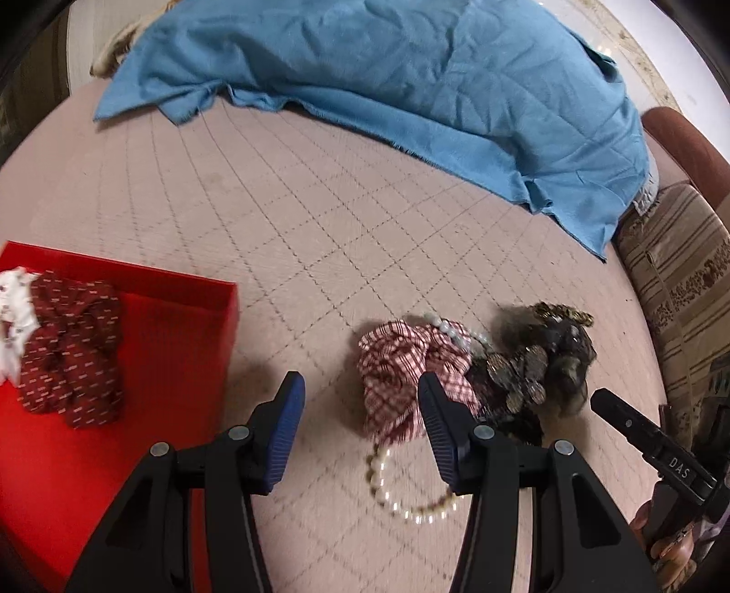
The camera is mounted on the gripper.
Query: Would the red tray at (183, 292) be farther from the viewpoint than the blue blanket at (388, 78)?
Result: No
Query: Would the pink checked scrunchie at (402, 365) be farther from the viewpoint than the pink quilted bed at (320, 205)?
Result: No
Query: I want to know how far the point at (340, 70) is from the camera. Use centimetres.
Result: About 26.8 centimetres
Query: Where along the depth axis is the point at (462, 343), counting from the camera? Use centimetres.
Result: About 17.1 centimetres
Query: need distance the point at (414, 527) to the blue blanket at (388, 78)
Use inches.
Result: About 18.0 inches
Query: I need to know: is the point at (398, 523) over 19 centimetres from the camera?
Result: No
